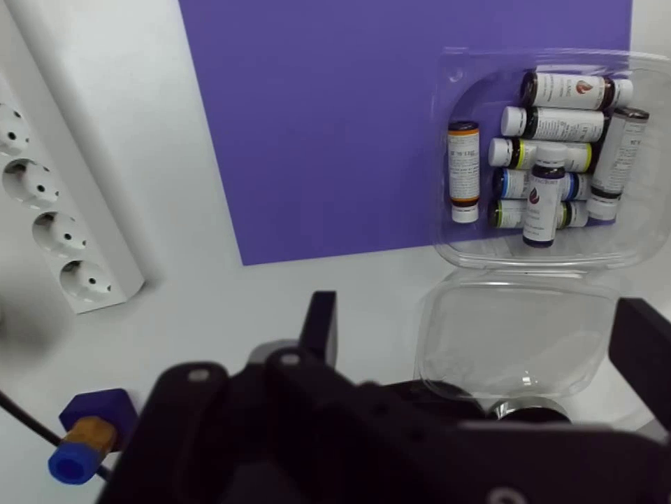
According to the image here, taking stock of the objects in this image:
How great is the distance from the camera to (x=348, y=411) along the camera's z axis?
0.296 ft

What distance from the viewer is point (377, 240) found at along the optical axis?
451mm

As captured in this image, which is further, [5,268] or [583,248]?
[5,268]

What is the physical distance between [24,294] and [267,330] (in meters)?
0.218

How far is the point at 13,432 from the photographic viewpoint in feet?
1.836

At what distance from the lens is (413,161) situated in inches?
16.54

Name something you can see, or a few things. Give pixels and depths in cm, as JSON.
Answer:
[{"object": "colourless bowl", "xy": [661, 203], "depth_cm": 42.6}, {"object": "blue paper", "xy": [323, 140], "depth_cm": 41.7}]

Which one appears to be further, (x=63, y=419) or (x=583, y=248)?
(x=63, y=419)

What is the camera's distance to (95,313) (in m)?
0.494

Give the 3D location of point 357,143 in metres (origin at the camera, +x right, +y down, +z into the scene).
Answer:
(0.018, -0.088, 0.416)

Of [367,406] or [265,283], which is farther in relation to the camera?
[265,283]

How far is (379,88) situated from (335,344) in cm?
29.5

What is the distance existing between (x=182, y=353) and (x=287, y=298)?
0.397ft

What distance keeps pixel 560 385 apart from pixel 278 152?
0.367m

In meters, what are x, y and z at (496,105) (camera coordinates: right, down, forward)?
(0.126, -0.115, 0.394)

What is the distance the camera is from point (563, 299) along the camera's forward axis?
1.543 feet

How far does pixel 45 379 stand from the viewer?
1.736 feet

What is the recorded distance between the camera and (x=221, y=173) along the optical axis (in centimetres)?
43.1
